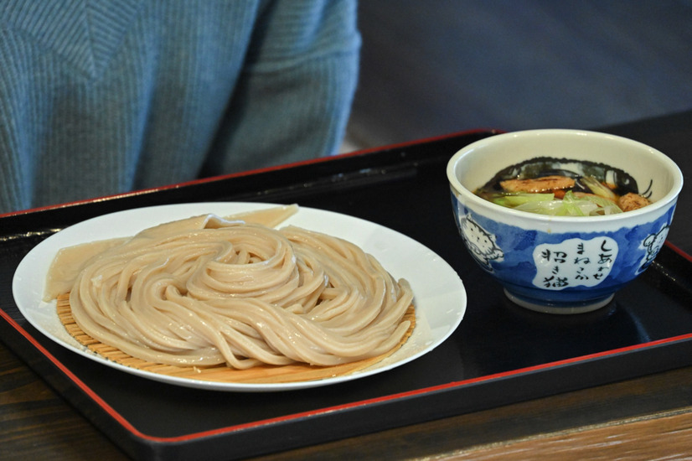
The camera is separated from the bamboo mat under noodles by 62.8 cm.
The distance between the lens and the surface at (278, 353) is 63.3 cm.
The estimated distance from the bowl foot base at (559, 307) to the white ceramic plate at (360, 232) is 14.1 cm.
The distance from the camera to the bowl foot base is 69.4 cm.
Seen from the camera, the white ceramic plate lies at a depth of 76.7 cm.
